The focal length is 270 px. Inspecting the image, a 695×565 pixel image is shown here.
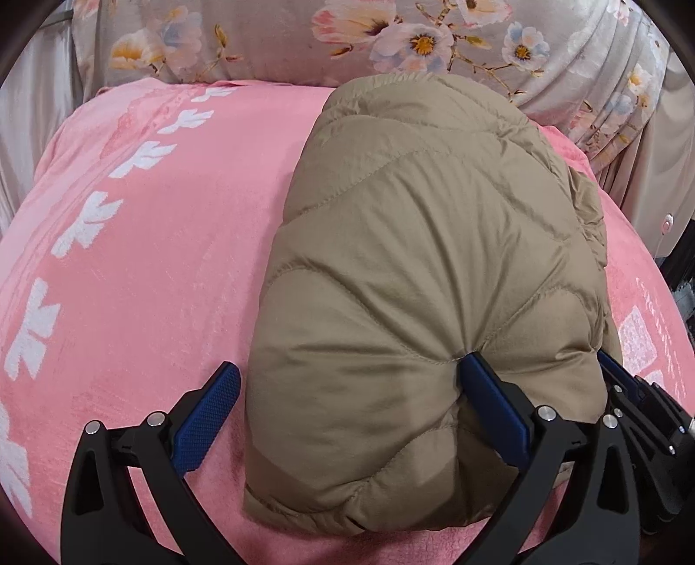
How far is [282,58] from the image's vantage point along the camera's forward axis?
44.9 centimetres

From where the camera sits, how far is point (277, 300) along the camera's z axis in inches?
4.12

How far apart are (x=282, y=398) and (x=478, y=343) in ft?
0.266

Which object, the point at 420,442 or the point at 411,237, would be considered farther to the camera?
the point at 411,237

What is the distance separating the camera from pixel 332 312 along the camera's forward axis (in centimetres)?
9.4

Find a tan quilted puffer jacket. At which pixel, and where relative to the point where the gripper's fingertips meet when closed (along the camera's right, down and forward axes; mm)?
(434, 261), offset (34, -43, -30)

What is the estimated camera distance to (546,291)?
0.097 meters

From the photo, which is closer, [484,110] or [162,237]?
[484,110]

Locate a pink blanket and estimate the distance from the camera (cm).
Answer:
[152,283], 16.6 cm

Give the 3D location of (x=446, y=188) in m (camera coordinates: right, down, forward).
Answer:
(0.044, -0.041, 0.108)

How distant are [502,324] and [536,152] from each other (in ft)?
0.493

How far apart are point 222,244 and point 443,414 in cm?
19.2

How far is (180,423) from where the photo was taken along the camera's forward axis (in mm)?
63

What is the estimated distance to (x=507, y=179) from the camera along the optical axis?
0.116 meters

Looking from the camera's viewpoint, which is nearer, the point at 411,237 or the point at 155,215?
the point at 411,237

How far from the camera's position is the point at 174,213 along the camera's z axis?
216mm

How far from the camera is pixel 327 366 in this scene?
0.087 m

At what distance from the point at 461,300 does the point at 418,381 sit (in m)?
0.036

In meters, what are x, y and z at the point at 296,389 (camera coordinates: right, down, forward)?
(-0.018, 0.037, 0.086)
